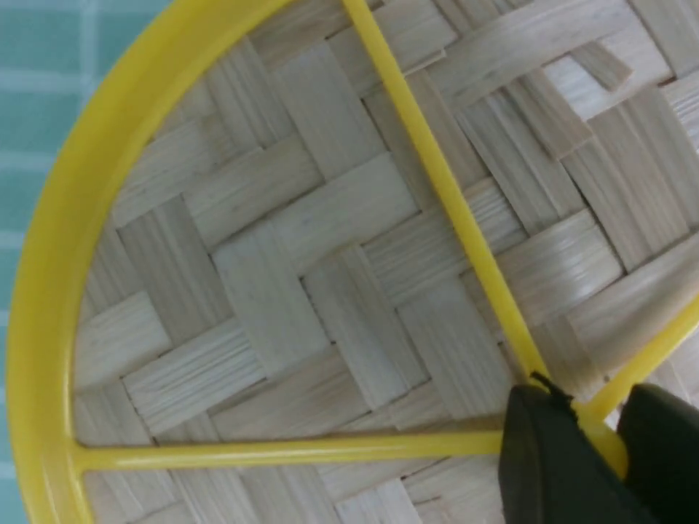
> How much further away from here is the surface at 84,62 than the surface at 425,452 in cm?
around 15.9 cm
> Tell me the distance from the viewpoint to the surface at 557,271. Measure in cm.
around 13.7 cm
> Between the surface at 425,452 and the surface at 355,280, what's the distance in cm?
around 3.8 cm
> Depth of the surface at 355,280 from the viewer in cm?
around 13.9 cm
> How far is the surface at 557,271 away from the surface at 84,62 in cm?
around 24.4 cm
